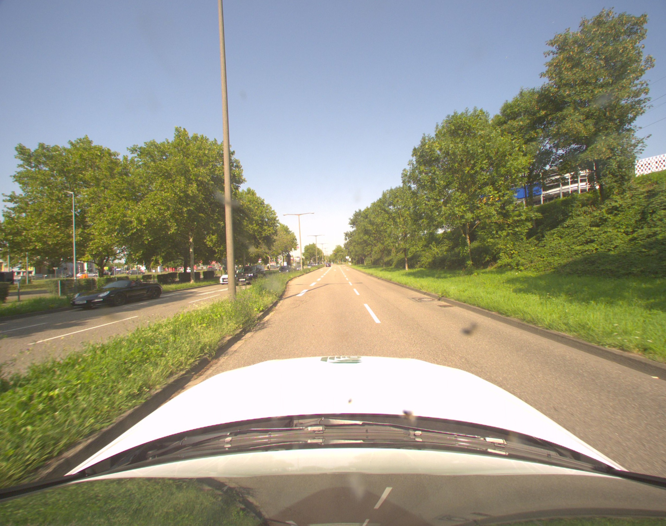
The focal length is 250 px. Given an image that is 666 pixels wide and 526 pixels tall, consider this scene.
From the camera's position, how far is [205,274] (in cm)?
4280

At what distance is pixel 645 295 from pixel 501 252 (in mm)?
11993

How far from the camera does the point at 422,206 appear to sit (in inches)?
602

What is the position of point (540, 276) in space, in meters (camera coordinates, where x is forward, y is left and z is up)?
(11.98, -9.74, -0.73)

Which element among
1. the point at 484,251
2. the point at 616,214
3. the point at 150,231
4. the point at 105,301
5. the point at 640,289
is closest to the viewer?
the point at 640,289

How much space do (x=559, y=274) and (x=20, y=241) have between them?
126ft

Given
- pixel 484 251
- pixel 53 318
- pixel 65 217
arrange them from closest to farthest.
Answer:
pixel 53 318 < pixel 484 251 < pixel 65 217

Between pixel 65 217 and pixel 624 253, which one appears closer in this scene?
pixel 624 253

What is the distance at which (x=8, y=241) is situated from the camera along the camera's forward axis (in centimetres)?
2062

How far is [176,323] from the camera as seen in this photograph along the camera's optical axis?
464cm

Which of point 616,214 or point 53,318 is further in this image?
point 616,214

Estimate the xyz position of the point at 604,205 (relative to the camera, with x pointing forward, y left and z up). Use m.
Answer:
(14.24, -15.23, 3.16)

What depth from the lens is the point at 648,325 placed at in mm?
4215

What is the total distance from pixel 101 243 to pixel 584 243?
36.2m

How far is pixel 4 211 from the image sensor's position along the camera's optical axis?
23.8 meters

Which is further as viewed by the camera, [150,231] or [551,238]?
[150,231]

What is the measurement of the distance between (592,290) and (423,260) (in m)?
23.5

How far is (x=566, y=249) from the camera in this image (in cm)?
1313

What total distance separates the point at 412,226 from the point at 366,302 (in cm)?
882

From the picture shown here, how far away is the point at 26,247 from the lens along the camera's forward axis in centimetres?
2274

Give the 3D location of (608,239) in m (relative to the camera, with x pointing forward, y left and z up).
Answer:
(11.66, -12.67, 1.03)

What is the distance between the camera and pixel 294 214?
42061mm

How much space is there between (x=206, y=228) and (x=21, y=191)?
14207 millimetres
